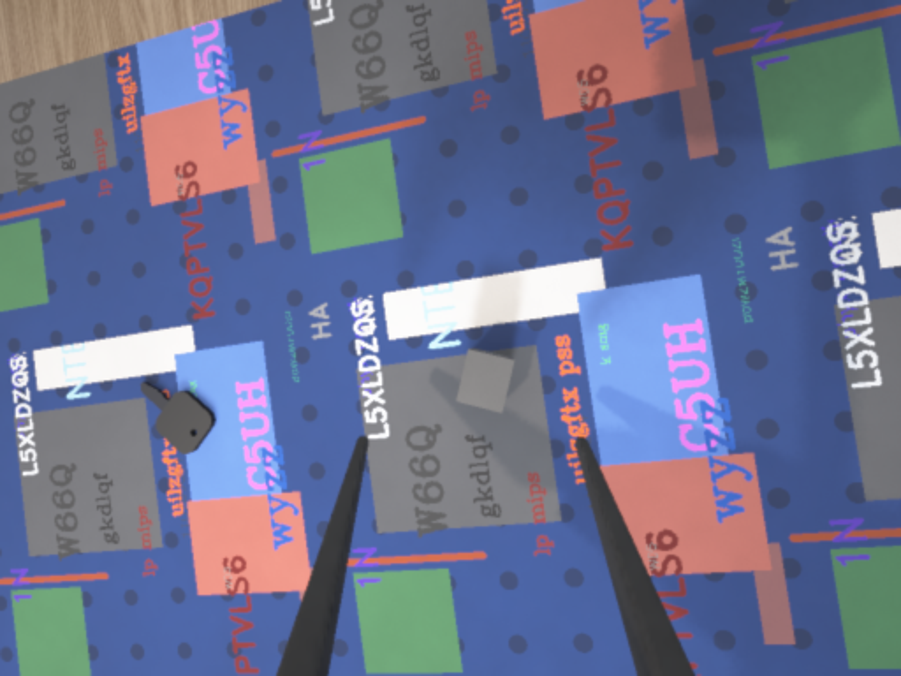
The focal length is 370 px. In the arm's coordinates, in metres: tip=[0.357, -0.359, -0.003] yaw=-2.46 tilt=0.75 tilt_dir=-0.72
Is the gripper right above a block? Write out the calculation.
Block: pixel (484, 379)
Going straight down, the gripper lands at: (478, 419)
Error right in the picture ≈ 0.003 m
Error up in the picture ≈ 0.022 m
Picture right, in the arm's axes = (cos(yaw), sin(yaw)) = (cos(-2.46), sin(-2.46)) = (-0.777, -0.630)
Picture up, in the arm's axes = (-sin(yaw), cos(yaw)) = (0.630, -0.777)
Move = error right × picture right + error up × picture up = 0.003 × (-0.777, -0.630) + 0.022 × (0.630, -0.777) = (0.012, -0.019) m
New position = tip + move = (0.357, -0.359) + (0.012, -0.019) = (0.369, -0.378) m
Length of the move = √(0.012² + (-0.019)²) = 0.022 m
Lined up (within 0.02 m)? 0.022 ≥ 0.02, so no
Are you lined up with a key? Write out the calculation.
Key: pixel (180, 418)
Going straight down, the gripper lands at: (478, 419)
Error right in the picture ≈ -0.154 m
Error up in the picture ≈ -0.005 m
Picture right, in the arm's axes = (cos(yaw), sin(yaw)) = (cos(-2.46), sin(-2.46)) = (-0.777, -0.630)
Picture up, in the arm's axes = (-sin(yaw), cos(yaw)) = (0.630, -0.777)
Move = error right × picture right + error up × picture up = -0.154 × (-0.777, -0.630) + (-0.005) × (0.630, -0.777) = (0.117, 0.101) m
New position = tip + move = (0.357, -0.359) + (0.117, 0.101) = (0.474, -0.258) m
Length of the move = √(0.117² + 0.101²) = 0.155 m
Lined up (within 0.02 m)? 0.155 ≥ 0.02, so no
